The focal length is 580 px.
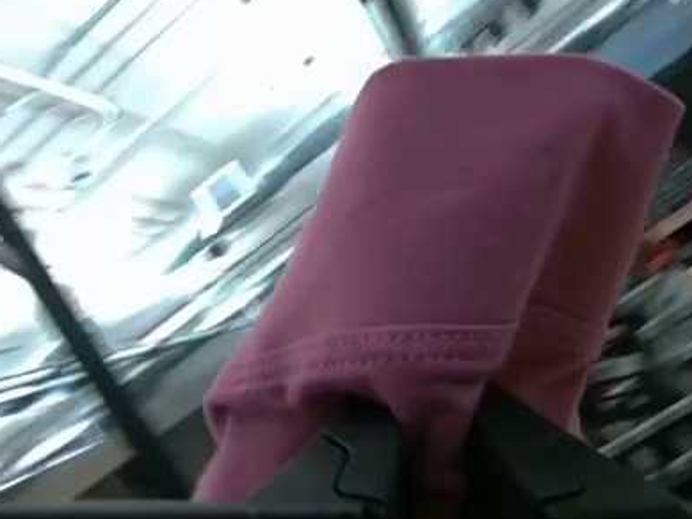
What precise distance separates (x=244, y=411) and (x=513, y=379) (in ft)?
0.152

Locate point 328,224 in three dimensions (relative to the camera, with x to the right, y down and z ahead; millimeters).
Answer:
(-3, -6, 98)

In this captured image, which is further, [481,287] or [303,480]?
[481,287]

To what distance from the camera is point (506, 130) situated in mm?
93

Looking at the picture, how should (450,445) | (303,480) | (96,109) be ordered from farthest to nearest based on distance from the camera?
(96,109) → (450,445) → (303,480)

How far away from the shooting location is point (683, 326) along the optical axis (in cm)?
213.8

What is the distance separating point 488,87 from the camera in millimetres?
95

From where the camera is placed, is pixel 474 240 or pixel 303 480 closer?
pixel 303 480

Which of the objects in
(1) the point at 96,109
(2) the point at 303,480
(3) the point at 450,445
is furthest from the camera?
(1) the point at 96,109

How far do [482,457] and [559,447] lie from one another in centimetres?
1.0

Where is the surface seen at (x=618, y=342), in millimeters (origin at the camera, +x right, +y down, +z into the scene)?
(1121, 341, 2307)

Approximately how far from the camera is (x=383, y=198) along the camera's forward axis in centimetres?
9.5

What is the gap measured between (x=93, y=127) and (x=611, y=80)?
346.2 cm

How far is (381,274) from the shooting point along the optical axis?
3.59 inches

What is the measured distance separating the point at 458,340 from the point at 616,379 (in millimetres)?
2487

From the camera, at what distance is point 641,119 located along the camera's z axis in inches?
3.80

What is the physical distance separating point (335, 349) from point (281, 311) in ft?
0.044

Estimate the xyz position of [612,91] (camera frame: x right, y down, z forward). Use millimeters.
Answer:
(44, -27, 93)

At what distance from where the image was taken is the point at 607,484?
5.9 centimetres

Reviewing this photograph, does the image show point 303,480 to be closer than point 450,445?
Yes

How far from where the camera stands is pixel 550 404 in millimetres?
100

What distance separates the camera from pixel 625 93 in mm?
94

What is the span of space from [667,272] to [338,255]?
2550 mm
